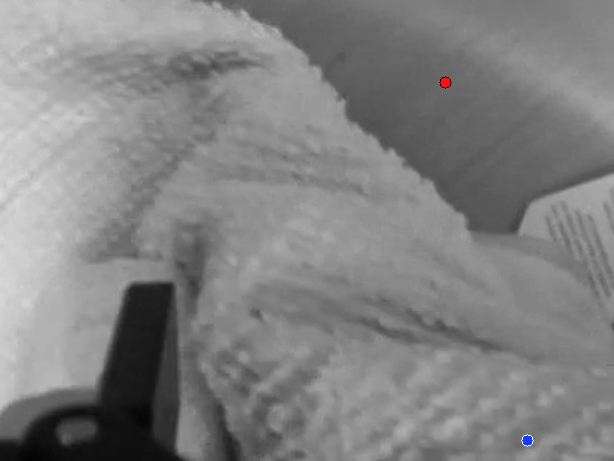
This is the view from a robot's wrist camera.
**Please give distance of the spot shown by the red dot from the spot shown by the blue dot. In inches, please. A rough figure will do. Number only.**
4

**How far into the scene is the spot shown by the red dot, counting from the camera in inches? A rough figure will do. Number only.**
9

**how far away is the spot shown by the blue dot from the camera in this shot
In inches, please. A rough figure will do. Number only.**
6

